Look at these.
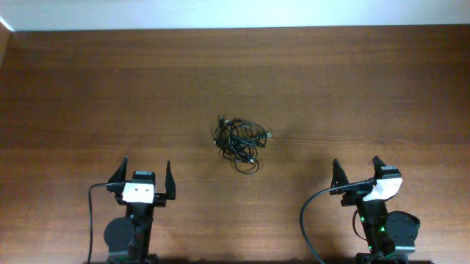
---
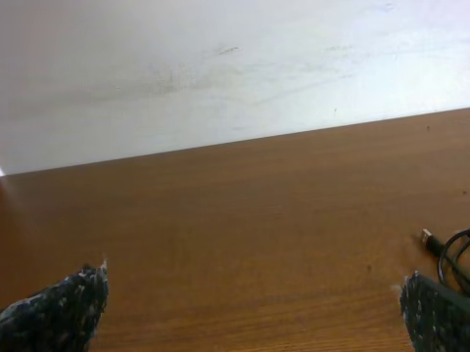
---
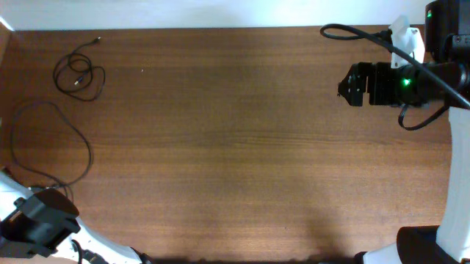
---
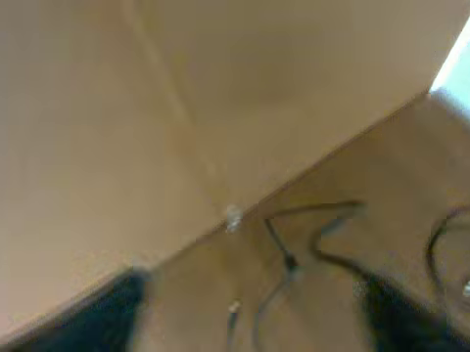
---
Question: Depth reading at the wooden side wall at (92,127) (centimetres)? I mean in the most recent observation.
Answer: 23.6 centimeters.

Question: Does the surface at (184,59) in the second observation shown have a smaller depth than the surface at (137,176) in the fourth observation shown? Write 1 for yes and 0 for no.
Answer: 0

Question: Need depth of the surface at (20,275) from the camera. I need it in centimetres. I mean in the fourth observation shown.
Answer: 31.8 centimeters.

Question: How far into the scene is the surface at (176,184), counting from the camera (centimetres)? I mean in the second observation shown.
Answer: 51.6 centimeters.

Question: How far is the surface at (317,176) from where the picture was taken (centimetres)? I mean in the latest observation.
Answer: 51.3 centimeters.

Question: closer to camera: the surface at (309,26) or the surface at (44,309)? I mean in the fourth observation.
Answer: The surface at (309,26).

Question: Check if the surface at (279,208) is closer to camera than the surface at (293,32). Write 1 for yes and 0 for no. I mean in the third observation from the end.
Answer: 1

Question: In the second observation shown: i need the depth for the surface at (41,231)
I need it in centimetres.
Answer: 47.0 centimeters.

